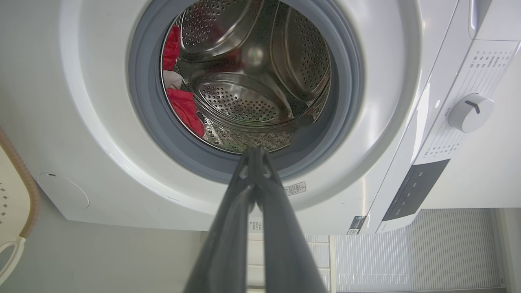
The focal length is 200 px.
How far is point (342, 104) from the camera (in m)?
0.30
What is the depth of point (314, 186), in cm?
39.1
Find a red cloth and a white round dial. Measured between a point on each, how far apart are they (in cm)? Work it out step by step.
Red cloth: pixel (180, 97), depth ≈ 44.8 cm
White round dial: pixel (469, 115), depth ≈ 27.5 cm
Offset across the image ≈ 48.5 cm
Depth offset = 44.8 − 27.5 = 17.3 cm
Distance = √(offset across the image² + depth offset²) = √(48.5² + 17.3²) = 51.5 cm
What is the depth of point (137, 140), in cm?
35.3
